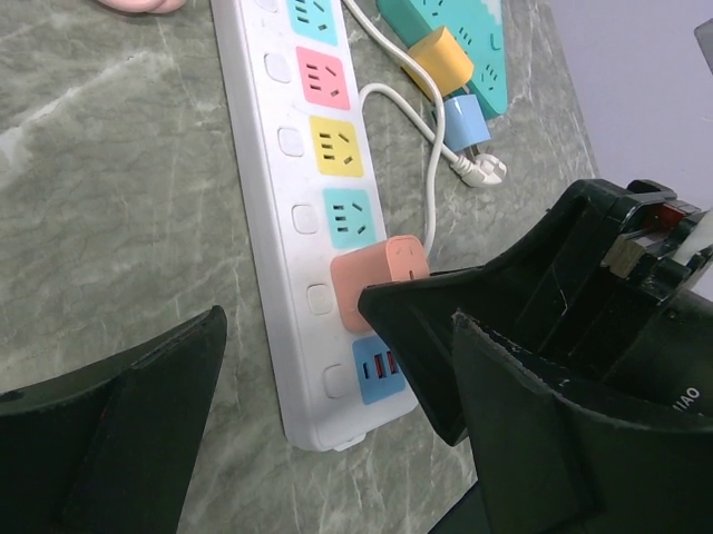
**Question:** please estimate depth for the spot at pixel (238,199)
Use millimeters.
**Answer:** around 235mm

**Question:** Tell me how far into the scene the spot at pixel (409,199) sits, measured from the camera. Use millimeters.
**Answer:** around 333mm

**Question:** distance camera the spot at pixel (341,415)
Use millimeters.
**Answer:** around 216mm

